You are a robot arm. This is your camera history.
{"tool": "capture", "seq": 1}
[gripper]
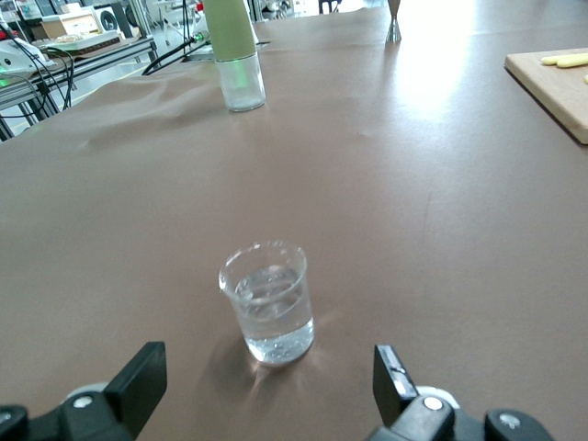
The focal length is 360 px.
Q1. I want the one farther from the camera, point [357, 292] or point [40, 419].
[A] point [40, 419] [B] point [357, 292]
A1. B

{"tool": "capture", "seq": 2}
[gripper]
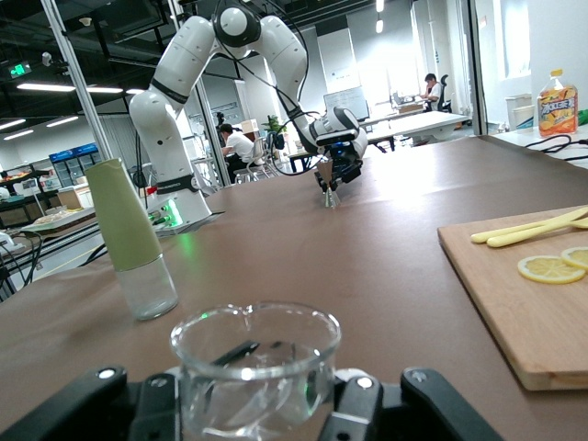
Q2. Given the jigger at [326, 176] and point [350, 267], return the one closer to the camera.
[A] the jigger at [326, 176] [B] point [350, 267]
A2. B

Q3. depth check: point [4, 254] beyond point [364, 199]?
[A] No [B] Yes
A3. B

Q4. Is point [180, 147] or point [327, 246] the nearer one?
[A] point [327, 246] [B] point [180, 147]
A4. A

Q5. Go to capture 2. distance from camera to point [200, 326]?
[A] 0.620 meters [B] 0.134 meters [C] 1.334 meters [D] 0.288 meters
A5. B

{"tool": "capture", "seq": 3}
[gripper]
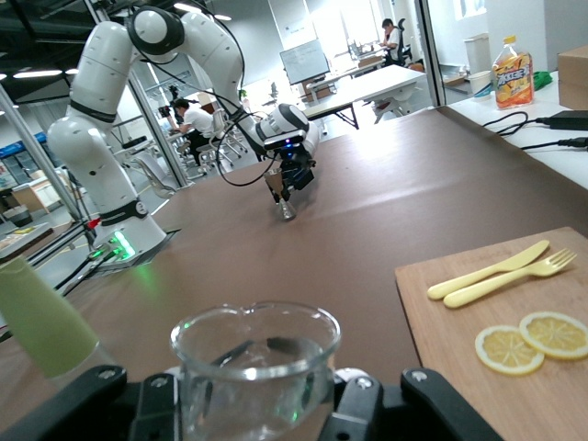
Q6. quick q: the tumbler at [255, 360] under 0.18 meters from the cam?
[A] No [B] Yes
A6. B

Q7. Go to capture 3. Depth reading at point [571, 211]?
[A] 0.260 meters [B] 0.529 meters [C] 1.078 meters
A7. B

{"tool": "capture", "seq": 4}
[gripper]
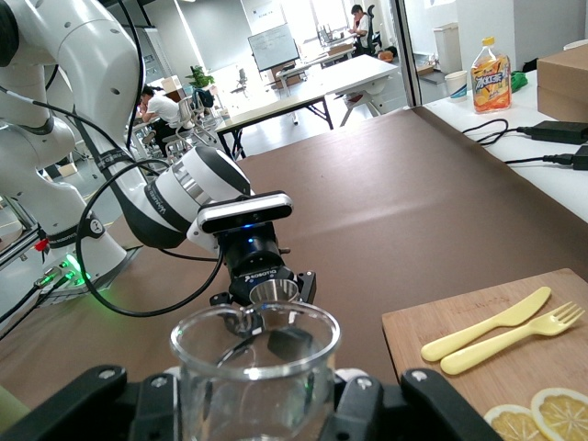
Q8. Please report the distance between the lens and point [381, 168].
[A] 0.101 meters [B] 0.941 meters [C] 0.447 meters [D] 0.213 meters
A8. B

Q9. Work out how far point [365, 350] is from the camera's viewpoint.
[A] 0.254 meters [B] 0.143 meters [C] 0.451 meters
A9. C

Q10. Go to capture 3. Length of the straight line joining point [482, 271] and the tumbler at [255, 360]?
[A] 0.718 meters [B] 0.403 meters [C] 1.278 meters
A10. B

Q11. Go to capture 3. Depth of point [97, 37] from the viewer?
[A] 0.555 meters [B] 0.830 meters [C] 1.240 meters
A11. B

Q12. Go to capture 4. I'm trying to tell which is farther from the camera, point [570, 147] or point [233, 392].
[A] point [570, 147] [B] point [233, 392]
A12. A

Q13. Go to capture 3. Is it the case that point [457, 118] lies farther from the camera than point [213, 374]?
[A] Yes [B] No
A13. A

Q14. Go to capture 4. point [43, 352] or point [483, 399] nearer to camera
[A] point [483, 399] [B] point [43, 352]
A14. A

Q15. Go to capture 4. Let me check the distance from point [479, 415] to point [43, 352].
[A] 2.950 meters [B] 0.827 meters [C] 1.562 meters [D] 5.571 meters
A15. B

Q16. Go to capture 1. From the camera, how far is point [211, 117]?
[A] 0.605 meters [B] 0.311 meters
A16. A

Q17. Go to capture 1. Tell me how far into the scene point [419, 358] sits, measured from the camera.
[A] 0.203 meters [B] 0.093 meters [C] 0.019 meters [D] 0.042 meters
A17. A

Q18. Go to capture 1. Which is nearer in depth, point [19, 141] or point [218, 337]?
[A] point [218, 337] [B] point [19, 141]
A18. A

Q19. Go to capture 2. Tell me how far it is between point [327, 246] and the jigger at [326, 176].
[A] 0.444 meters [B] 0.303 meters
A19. B

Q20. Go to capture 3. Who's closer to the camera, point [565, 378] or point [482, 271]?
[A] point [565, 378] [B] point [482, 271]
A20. A

